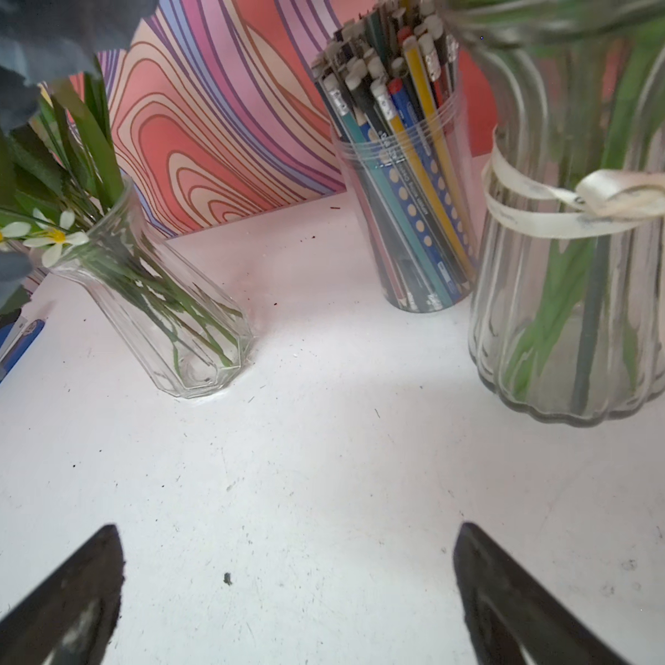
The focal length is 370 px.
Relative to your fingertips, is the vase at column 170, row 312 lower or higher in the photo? higher
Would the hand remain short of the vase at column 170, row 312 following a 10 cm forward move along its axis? yes
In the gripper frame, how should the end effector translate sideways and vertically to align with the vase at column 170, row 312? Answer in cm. left 10.5 cm, down 4.0 cm
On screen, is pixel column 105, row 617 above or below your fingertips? below
